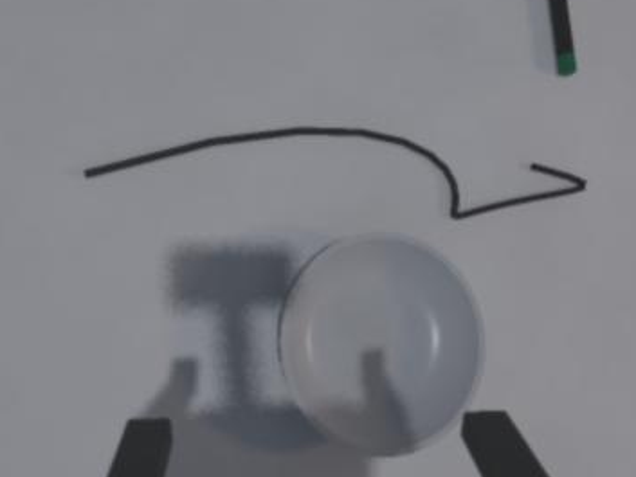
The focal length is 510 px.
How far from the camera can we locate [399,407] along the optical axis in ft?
0.749

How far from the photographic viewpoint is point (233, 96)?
22.9 cm

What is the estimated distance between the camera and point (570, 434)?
26.0 cm

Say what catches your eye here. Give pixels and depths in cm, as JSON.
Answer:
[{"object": "bowl", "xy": [382, 344], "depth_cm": 23.2}]

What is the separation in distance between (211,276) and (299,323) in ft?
0.140

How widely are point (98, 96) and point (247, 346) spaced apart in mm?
125

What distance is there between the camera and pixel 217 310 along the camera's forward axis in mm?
214

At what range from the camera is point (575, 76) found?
29.2 centimetres

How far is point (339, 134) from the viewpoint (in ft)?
0.788

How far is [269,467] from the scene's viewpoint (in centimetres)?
21.3

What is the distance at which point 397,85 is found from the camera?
10.11 inches

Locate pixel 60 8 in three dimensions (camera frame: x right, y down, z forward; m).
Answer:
(-0.112, -0.100, 0.210)

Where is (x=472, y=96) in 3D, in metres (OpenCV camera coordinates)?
(0.079, -0.073, 0.270)
